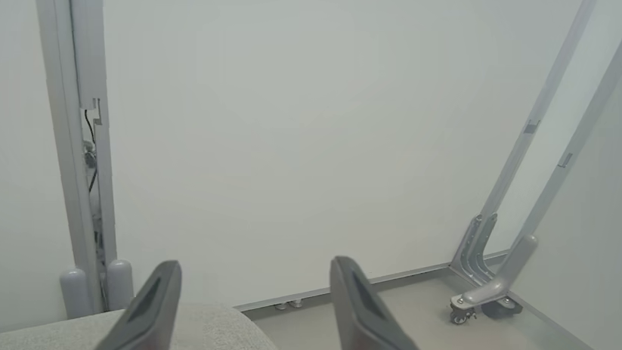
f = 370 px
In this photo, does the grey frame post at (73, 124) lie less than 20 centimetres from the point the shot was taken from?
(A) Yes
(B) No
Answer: B
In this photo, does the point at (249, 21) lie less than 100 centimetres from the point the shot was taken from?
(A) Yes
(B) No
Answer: A
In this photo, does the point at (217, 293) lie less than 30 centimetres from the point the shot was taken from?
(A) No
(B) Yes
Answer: A
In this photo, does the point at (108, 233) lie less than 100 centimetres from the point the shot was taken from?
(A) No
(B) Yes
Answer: B
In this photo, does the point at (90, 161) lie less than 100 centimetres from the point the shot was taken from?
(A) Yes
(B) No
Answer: A
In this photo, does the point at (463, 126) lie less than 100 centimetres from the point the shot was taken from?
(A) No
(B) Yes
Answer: B
